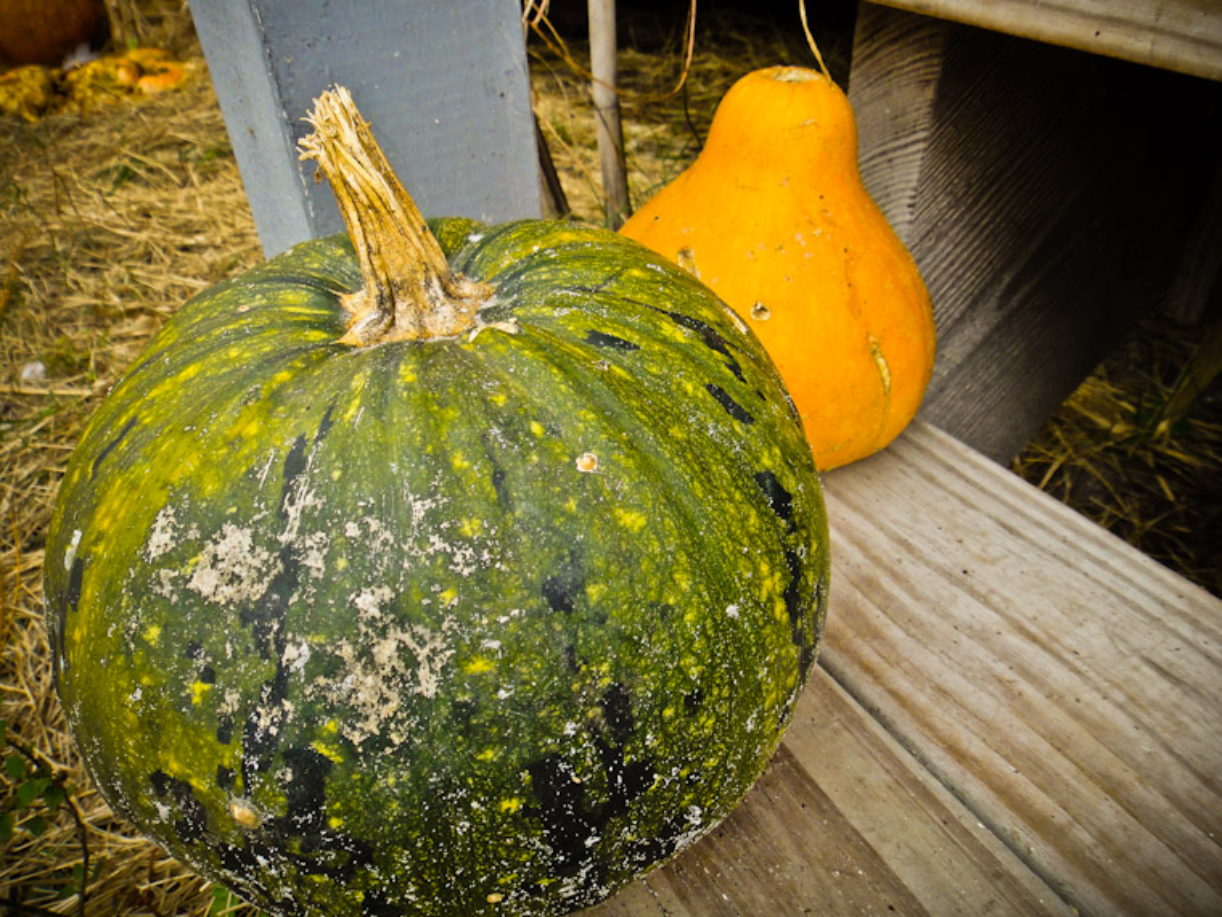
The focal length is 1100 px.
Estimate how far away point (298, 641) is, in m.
0.284
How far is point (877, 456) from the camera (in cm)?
51.9
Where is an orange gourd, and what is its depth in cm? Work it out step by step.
Location: (804, 258)
Endpoints: (727, 94), (888, 441)
Apparent size = √((888 - 727)² + (441 - 94)²) = 383 px
Physical size ≈ 16.0 cm
Distance from the camera = focal length × physical size / apparent size = 1100 × 16.0 / 383 = 46.0 cm
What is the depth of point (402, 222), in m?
0.324
